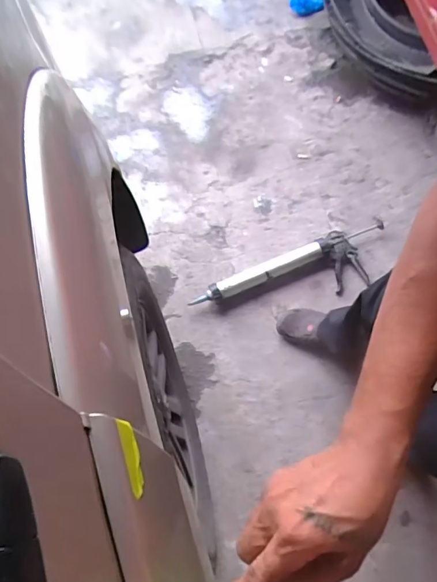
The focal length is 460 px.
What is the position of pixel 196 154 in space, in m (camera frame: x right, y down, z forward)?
(-0.079, -0.485, 1.643)

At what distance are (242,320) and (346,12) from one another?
46.16 inches

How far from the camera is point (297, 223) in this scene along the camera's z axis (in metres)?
1.511

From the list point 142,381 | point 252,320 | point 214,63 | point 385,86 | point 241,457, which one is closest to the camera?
point 142,381

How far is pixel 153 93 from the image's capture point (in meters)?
1.791

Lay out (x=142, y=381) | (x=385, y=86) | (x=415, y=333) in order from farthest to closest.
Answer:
(x=385, y=86) → (x=142, y=381) → (x=415, y=333)

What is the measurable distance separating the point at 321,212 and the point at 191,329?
581mm

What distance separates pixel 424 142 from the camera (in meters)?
1.581

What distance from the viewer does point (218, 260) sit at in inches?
58.80

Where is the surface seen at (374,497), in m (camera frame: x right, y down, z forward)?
(0.112, 0.149, 0.334)

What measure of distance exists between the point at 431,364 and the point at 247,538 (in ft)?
0.632

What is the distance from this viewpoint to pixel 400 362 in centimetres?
35.9

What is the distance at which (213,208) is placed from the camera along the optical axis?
1.555 meters

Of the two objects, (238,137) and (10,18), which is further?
(238,137)

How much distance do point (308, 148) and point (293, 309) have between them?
2.001ft

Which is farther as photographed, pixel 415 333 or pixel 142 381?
pixel 142 381

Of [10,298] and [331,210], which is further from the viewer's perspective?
[331,210]

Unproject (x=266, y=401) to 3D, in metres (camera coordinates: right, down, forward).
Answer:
(0.137, 0.315, 1.320)

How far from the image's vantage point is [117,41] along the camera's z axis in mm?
2037

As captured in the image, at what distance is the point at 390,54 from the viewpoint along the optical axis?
1624 millimetres

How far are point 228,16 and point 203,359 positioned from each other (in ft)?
4.721

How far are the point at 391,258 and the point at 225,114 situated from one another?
31.17 inches

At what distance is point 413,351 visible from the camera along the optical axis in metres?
0.357
